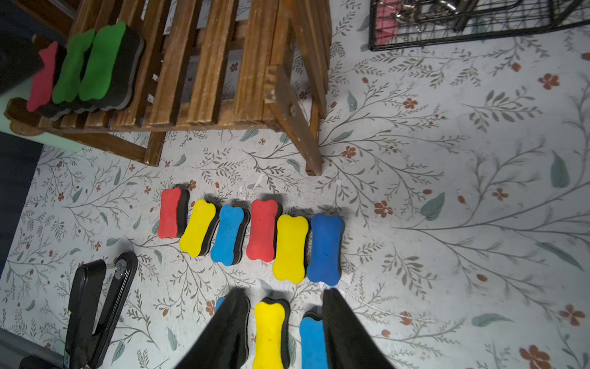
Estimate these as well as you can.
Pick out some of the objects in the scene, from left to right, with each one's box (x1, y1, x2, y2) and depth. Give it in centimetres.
1. wooden slatted rack: [5, 0, 332, 175]; 17.6 cm
2. green eraser: [52, 30, 95, 104]; 18.8 cm
3. black stapler: [64, 252, 138, 369]; 29.3 cm
4. green eraser: [79, 22, 127, 101]; 17.5 cm
5. red eraser: [158, 187, 188, 239]; 30.3 cm
6. yellow eraser: [179, 199, 219, 257]; 28.6 cm
7. blue eraser: [211, 205, 250, 266]; 26.8 cm
8. red eraser: [246, 200, 281, 262]; 26.3 cm
9. yellow eraser: [252, 298, 290, 369]; 23.4 cm
10. yellow eraser: [273, 214, 309, 284]; 24.7 cm
11. blue eraser: [300, 316, 328, 369]; 21.4 cm
12. blue eraser: [307, 214, 344, 287]; 22.7 cm

